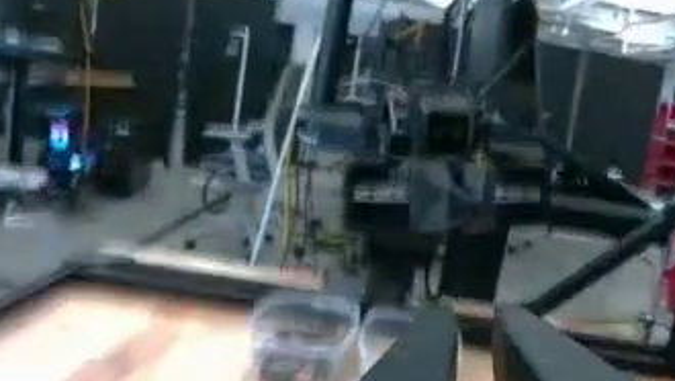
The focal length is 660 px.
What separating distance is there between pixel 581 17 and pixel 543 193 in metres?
3.971

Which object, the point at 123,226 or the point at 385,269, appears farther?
the point at 123,226

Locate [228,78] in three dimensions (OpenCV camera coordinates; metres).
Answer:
(-0.787, -0.819, 5.052)

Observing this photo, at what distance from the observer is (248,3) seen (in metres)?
4.954

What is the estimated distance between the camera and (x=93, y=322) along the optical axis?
0.782m

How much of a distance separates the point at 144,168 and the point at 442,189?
4767 mm

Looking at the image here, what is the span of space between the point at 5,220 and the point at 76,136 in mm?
813

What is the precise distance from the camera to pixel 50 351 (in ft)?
2.277

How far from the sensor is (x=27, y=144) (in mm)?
4905

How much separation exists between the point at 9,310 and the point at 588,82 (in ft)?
10.174

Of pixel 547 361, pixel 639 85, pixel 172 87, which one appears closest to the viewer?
pixel 547 361

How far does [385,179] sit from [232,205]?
417.1cm

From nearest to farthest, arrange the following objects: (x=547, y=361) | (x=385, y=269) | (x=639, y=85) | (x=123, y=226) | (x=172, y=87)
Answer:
(x=547, y=361)
(x=385, y=269)
(x=639, y=85)
(x=123, y=226)
(x=172, y=87)

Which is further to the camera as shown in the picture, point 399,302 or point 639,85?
point 639,85

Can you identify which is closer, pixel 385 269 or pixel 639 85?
pixel 385 269

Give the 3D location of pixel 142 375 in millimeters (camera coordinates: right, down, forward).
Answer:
(-188, 181, 664)

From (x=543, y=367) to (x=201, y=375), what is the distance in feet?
2.111

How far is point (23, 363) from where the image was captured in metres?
0.656

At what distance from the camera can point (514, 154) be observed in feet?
1.995

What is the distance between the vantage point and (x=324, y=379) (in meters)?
0.689

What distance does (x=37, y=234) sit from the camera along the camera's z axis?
409.9 cm

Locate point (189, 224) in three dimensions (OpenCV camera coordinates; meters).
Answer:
(-0.950, 0.225, 4.464)

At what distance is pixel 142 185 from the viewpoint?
511.6 cm
